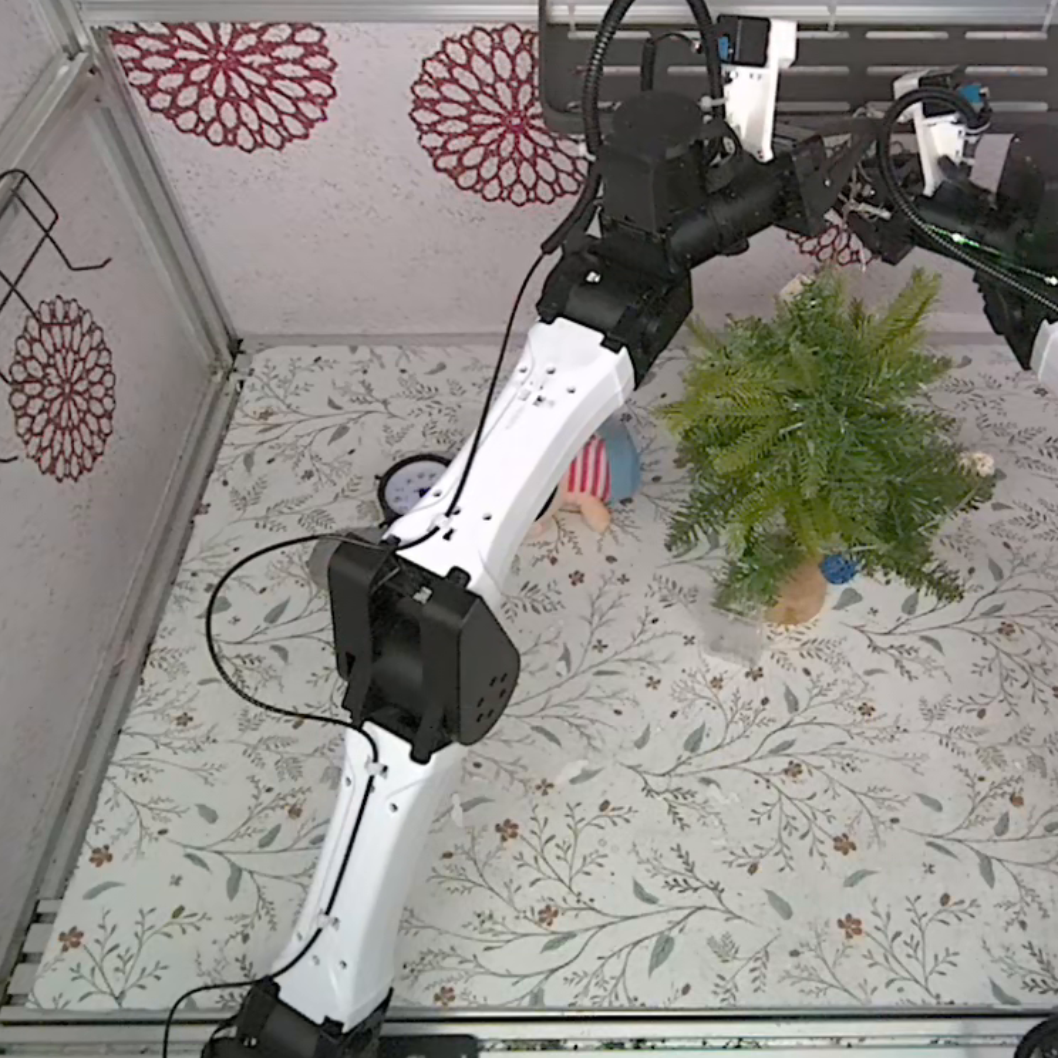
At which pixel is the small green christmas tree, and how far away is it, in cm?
(814, 434), 76.4 cm
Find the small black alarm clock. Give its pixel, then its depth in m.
(408, 478), 1.075 m
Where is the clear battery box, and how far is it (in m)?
(718, 633), 0.962 m
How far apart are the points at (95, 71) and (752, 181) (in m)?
0.659
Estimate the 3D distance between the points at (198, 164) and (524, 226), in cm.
33.7
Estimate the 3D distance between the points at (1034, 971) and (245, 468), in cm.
88.4
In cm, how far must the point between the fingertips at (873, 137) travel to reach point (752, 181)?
11.9
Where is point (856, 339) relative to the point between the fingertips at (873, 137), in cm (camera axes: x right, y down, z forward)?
-0.8, 14.5, 2.8
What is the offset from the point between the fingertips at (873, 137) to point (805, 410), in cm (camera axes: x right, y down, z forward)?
-5.1, 20.0, -0.6
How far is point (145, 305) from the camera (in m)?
1.126
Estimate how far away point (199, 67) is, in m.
1.013
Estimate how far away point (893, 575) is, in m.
0.846
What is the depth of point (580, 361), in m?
0.640
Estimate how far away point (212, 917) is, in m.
0.836
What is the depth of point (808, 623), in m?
0.996
